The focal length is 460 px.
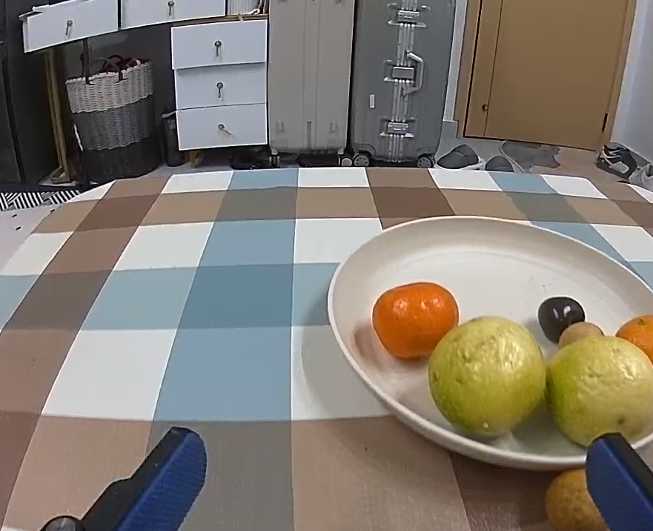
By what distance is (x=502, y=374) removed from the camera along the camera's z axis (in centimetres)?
15.3

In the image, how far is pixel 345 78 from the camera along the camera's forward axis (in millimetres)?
1503

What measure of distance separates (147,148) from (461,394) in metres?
1.698

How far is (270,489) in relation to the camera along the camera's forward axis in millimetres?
163

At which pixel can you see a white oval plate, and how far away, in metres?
(502, 250), 0.297 metres

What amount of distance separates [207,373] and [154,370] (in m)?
0.030

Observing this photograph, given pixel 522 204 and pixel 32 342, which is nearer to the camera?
pixel 32 342

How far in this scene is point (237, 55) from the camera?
1.425 metres

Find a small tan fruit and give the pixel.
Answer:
[581,334]

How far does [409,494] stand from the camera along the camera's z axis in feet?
0.523

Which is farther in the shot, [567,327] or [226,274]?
[226,274]

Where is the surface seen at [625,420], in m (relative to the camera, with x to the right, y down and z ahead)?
(0.113, 0.059, 0.141)

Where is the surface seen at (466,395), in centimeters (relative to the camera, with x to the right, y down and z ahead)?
(5.0, 4.7, 15.6)

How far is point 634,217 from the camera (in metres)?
0.382

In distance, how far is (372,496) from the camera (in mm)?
160

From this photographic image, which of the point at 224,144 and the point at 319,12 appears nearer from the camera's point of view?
the point at 319,12

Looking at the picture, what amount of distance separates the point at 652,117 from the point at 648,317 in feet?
7.465

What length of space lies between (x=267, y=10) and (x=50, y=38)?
793 mm

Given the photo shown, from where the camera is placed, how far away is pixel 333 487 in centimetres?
16.4
